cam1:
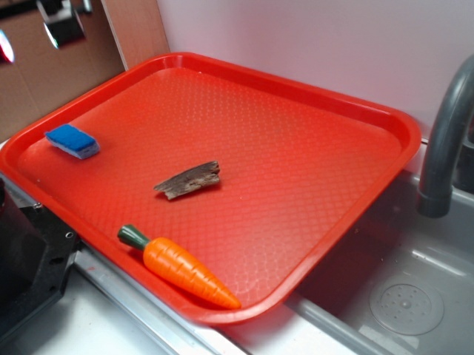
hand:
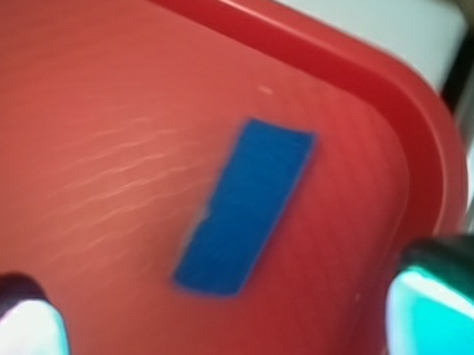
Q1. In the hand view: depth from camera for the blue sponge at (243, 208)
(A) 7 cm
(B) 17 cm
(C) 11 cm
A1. (B)

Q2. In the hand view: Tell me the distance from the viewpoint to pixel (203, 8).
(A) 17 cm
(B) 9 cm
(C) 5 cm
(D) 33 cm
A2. (A)

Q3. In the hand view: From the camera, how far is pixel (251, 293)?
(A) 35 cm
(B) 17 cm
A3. (B)

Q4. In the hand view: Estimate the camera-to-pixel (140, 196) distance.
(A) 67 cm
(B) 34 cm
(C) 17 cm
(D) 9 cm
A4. (C)

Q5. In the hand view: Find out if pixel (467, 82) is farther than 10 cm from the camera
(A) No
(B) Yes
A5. (B)

